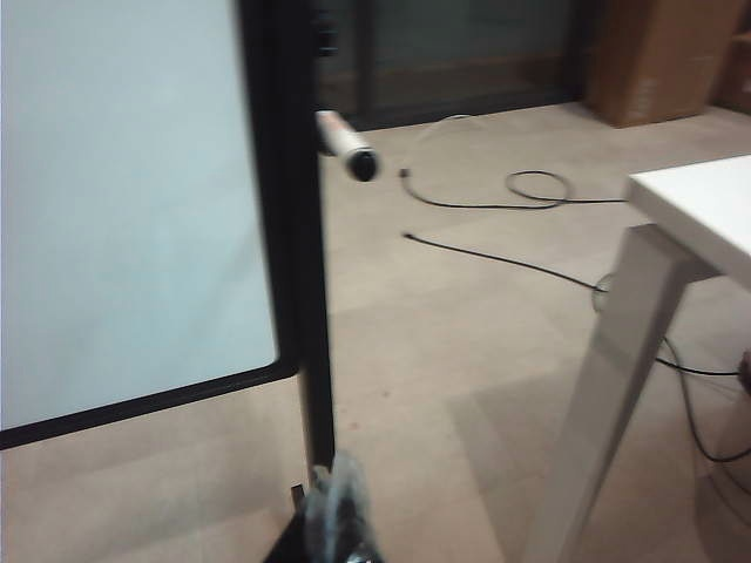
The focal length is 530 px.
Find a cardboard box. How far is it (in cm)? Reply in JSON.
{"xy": [657, 60], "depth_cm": 226.2}
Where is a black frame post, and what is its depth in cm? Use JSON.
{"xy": [295, 235], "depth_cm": 31.6}
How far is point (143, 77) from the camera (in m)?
0.253
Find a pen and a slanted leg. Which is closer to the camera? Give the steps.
Pen: pixel (343, 143), depth ≈ 26.5 cm
Slanted leg: pixel (610, 388), depth ≈ 54.3 cm
Compare the depths: 26.5 < 54.3
Answer: pen
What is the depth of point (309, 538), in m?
0.081
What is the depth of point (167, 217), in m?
0.296
